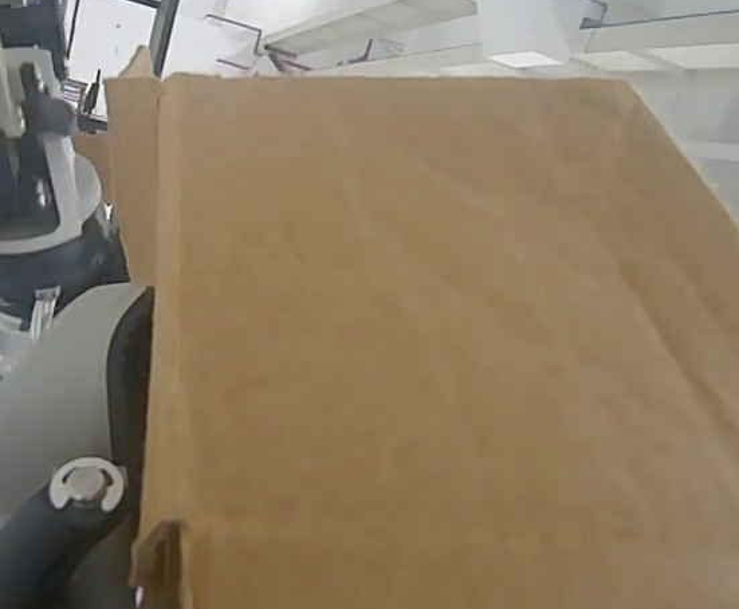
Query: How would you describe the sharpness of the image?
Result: The image is somewhat soft and blurry, with little fine detail.
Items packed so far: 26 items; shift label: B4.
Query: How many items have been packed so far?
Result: 26 items
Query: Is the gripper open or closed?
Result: It cannot be clearly determined.
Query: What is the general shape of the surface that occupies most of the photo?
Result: It is broad and flat with straight edges, roughly a four-sided panel.
Query: Say whether the spot at (517, 472) is located less than 14 centimeters from the camera that shot this. True or false?
Result: true
